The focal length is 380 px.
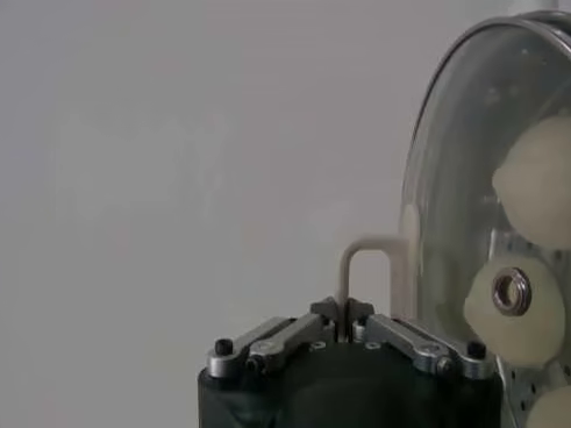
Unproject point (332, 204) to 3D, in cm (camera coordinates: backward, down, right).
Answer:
(-50.9, -1.3, 6.3)

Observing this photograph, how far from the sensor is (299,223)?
509 millimetres

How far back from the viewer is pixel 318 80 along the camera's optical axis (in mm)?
527

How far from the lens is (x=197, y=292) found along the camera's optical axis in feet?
1.686

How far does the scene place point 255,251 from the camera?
0.509m

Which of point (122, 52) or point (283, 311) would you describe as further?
point (122, 52)

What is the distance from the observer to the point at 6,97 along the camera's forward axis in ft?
1.819

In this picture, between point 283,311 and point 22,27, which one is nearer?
point 283,311

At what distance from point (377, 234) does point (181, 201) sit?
10.43 inches

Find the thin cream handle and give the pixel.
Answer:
(363, 258)

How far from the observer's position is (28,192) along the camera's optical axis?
1.797 ft

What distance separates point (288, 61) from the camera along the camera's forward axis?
0.531 metres

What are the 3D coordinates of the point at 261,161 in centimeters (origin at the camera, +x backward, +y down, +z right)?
(-52.0, -7.1, -3.2)

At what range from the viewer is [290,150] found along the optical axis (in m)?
0.519

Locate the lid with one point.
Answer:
[456, 151]

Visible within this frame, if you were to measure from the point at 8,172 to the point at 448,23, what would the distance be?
2.118ft

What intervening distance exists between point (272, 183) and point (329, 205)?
0.268 feet
